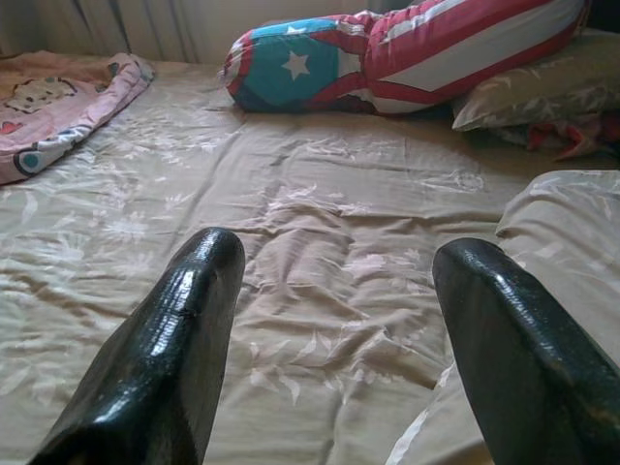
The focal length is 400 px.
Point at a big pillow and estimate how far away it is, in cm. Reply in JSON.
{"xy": [405, 60], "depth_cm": 89.9}
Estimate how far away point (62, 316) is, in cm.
53.4
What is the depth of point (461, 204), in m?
0.747
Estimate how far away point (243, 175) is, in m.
0.827
